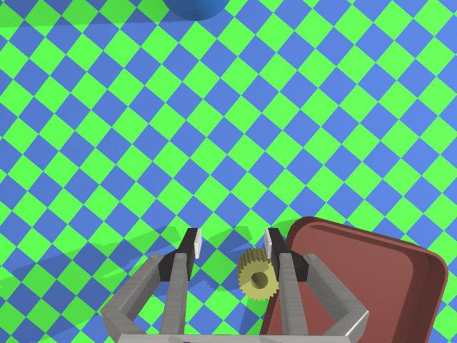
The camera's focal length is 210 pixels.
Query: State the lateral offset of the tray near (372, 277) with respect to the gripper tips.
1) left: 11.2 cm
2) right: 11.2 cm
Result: 2
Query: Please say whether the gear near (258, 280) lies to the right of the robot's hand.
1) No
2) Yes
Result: 2
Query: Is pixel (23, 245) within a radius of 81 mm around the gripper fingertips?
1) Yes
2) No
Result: 2
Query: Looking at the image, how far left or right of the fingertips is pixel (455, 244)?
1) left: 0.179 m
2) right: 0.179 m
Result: 2
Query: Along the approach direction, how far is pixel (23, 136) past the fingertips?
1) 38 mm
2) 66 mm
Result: 1
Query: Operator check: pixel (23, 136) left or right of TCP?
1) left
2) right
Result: 1
